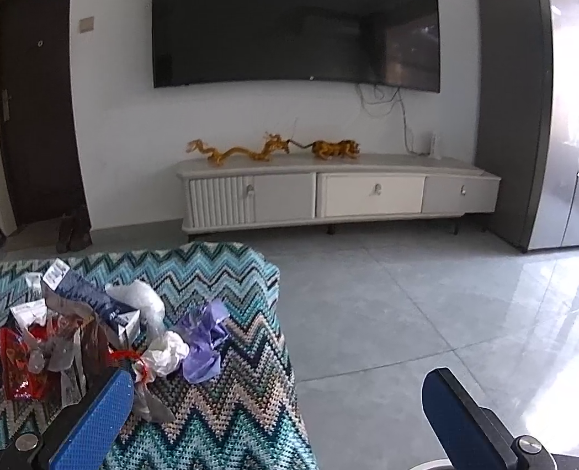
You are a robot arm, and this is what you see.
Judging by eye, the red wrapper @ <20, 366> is 0.8 feet from the camera.
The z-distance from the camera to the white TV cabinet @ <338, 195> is 5.5 feet.
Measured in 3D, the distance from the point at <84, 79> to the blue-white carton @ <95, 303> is 5.6 feet.
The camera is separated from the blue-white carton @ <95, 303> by 1.0 feet.
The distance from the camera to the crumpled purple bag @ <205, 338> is 1.1 feet.
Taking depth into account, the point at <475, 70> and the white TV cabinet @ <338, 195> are 4.5 feet apart.
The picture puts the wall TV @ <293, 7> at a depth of 4.8 feet.
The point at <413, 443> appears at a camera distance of 2.2 feet.
